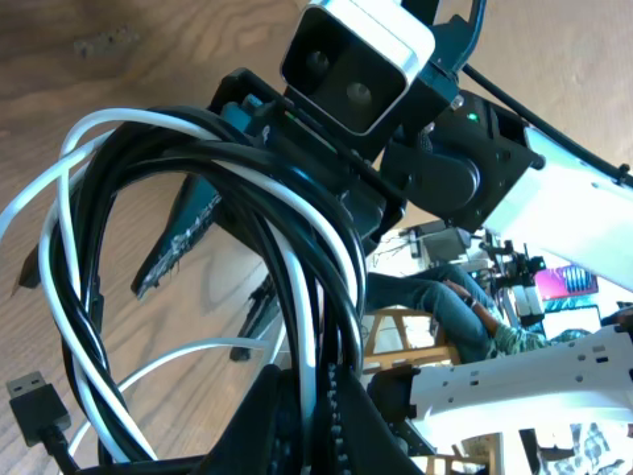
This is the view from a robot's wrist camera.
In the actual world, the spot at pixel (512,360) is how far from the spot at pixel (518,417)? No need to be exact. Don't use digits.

forty-seven millimetres

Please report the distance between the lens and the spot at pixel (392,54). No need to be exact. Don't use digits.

one hundred thirty-seven millimetres

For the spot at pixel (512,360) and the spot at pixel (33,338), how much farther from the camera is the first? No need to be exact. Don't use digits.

one hundred millimetres

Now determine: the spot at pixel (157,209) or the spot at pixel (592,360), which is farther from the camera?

the spot at pixel (157,209)

